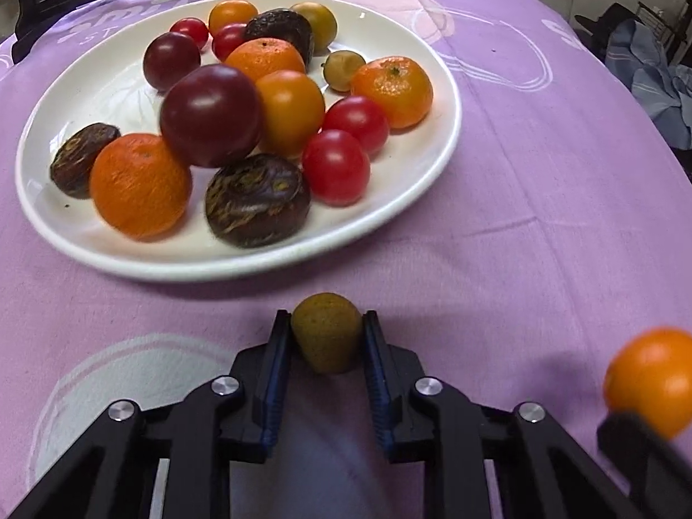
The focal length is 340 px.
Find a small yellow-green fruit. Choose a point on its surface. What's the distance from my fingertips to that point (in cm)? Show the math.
Where the fingertips would meet: at (324, 327), depth ≈ 13.1 cm
Small yellow-green fruit: at (326, 338), depth ≈ 10.6 cm
Forward = object depth − fingertip depth = 10.6 − 13.1 = -2.5 cm
Right of the fingertips ≈ 0.1 cm
Down from the fingertips ≈ -0.3 cm
Distance = √(forward² + right² + down²) = √((-2.5)² + 0.1² + (-0.3)²) = 2.5 cm
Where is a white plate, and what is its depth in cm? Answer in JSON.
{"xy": [433, 175], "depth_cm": 12.5}
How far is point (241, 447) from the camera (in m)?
0.065
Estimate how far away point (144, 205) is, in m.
0.115
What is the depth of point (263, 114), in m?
0.123
